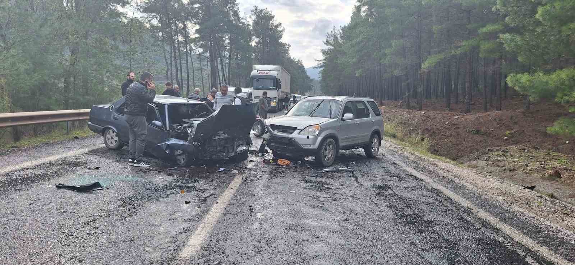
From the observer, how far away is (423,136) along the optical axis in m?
17.7

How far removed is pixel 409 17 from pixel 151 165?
27763mm

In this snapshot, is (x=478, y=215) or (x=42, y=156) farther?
(x=42, y=156)

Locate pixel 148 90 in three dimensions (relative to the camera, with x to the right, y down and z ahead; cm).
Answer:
(-298, -90, 745)

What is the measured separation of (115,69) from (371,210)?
21.6 meters

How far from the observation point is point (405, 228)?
4.43 meters

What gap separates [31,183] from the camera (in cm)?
577

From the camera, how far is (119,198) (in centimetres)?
520

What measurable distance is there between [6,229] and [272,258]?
2.96 m

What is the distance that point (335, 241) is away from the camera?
3.89 metres

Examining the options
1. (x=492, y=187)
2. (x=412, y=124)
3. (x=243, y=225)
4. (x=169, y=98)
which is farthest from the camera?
(x=412, y=124)

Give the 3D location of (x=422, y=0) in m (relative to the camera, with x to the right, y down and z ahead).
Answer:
(10.27, -10.11, 26.55)

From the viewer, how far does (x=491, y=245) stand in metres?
4.01

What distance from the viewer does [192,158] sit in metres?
7.73

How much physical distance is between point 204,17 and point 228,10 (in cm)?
444

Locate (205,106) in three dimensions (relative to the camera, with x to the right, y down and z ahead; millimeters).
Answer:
(-2158, -694, 9141)

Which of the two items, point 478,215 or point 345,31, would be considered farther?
point 345,31

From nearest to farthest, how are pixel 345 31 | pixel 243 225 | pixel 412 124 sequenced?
pixel 243 225 → pixel 412 124 → pixel 345 31

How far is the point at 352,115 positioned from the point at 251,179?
350cm

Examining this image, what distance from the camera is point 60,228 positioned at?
12.9 ft

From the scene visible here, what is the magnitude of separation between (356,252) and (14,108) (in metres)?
20.2

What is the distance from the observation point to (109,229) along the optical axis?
3.98m

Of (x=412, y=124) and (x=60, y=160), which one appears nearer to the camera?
(x=60, y=160)
